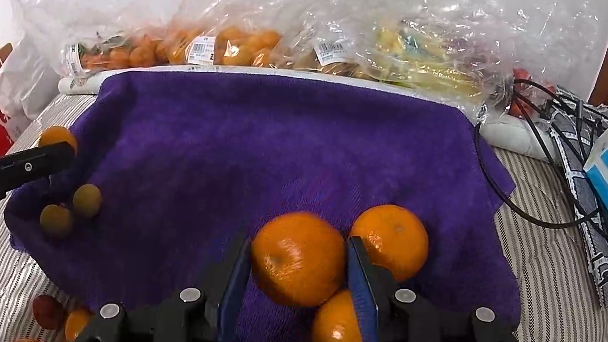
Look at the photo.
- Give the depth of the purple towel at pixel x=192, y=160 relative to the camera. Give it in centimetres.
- 20.3 cm
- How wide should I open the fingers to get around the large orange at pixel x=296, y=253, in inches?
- 1.5 in
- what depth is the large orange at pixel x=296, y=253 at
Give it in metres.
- 0.101 m
